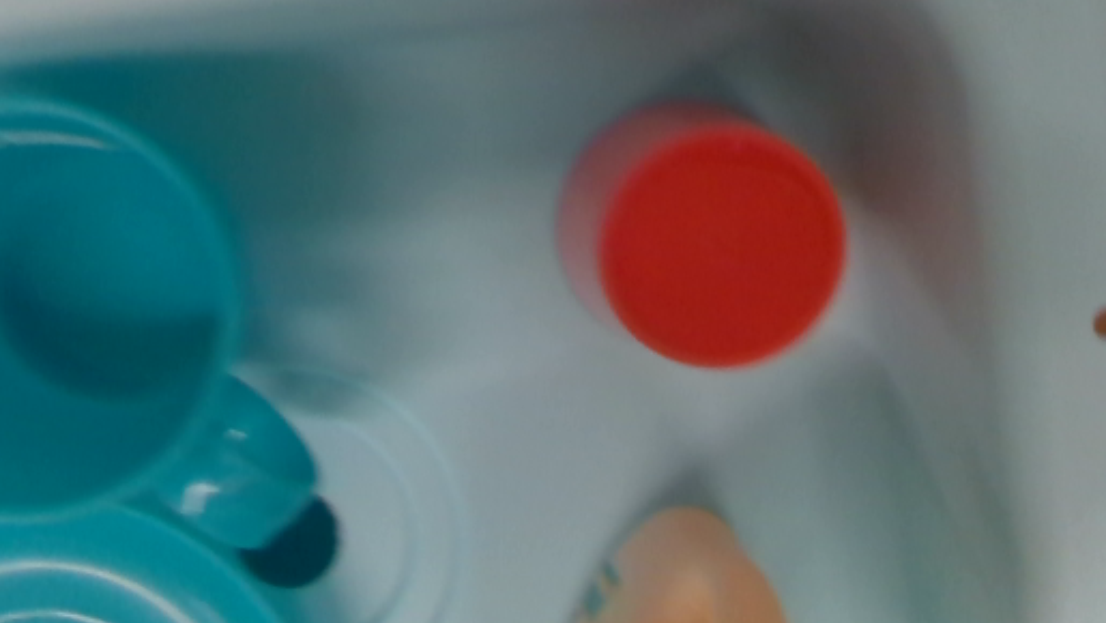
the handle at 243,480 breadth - 1.9 centimetres
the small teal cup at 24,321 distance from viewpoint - 21.5 centimetres
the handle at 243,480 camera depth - 18.6 centimetres
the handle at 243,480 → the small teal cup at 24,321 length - 5.5 centimetres
